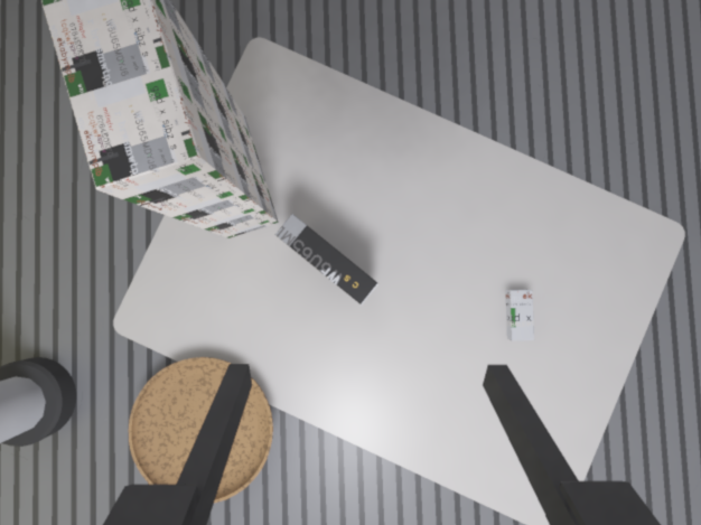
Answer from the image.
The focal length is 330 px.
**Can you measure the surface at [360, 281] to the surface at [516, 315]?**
18.6 cm

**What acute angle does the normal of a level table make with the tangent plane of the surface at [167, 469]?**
69 deg

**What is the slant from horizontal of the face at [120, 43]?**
0 deg

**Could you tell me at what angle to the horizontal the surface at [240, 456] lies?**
2 deg

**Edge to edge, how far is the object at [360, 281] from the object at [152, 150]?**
2.5 cm

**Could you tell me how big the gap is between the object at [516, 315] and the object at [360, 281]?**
14.9 cm

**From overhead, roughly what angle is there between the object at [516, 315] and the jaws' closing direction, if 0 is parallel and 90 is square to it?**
89 deg

